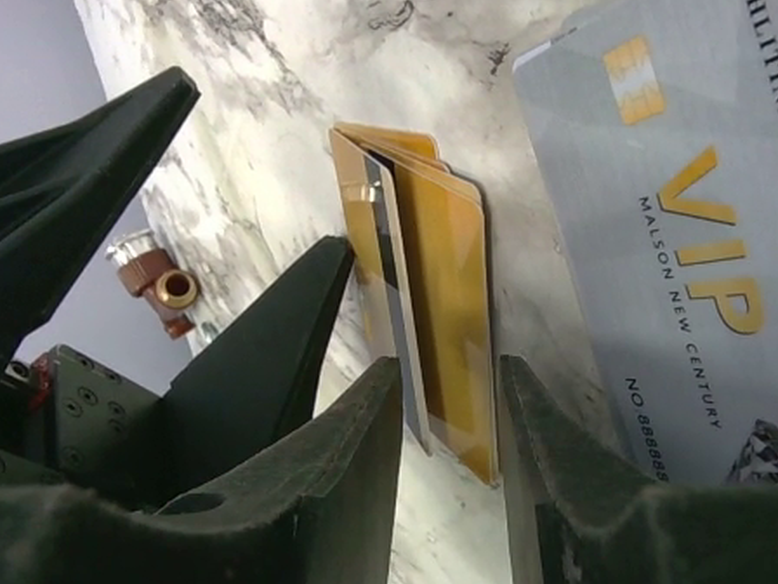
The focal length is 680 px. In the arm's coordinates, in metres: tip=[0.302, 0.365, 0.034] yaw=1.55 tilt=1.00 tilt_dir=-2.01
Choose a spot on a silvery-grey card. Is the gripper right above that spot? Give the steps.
Silvery-grey card: pixel (686, 122)
Going straight down, the gripper lands at: (513, 344)
Gap right in the picture: about 0.043 m
Gap up in the picture: about 0.063 m
Picture right, in the arm's axes = (cos(yaw), sin(yaw)) = (cos(1.55), sin(1.55)) = (0.021, 1.000)
Picture up, in the arm's axes = (-sin(yaw), cos(yaw)) = (-1.000, 0.021)
Move = gap right * picture right + gap up * picture up = 0.043 * (0.021, 1.000) + 0.063 * (-1.000, 0.021) = (-0.062, 0.044) m
Target = tip + move = (0.302, 0.365) + (-0.062, 0.044) = (0.240, 0.409) m
Length of the move = sqrt((-0.062)^2 + 0.044^2) = 0.076 m
Lined up (within 0.02 m)? 0.076 >= 0.02, so no
